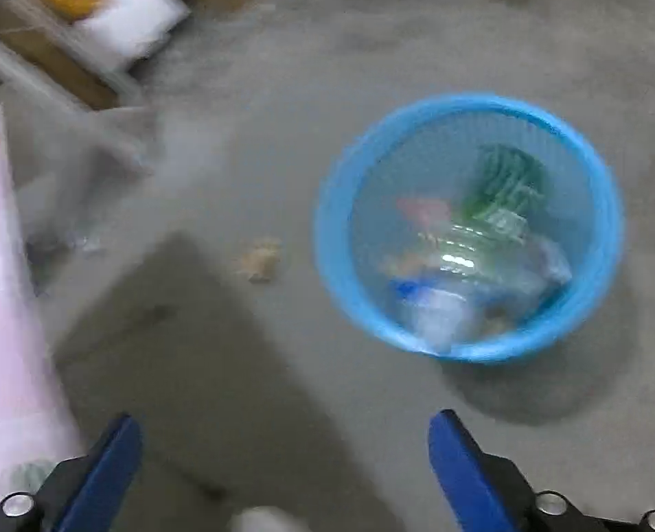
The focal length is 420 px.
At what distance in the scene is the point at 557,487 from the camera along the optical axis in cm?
35.5

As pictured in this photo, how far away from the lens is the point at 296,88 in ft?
2.779

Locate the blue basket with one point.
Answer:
(468,229)

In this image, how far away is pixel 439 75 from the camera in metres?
0.681

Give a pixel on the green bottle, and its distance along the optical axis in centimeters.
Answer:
(502,195), 33.6 centimeters

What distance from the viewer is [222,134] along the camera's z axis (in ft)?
2.952

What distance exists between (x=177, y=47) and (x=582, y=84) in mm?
1313

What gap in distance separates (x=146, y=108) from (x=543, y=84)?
3.669 ft

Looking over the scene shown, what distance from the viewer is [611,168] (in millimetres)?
474

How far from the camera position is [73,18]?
1205 millimetres

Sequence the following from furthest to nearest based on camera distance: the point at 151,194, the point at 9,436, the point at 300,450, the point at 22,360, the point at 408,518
1. the point at 151,194
2. the point at 300,450
3. the point at 408,518
4. the point at 22,360
5. the point at 9,436

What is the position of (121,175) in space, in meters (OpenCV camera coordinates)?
(-0.568, -0.266, 1.062)

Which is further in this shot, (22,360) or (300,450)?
(300,450)

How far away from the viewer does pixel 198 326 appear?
0.682 metres

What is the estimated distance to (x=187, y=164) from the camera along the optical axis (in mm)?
917

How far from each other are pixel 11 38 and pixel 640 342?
1969 mm

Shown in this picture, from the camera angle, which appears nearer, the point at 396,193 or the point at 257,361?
the point at 396,193

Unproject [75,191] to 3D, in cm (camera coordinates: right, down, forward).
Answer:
(-67.4, -22.0, 98.8)

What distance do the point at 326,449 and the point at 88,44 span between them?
5.260 feet
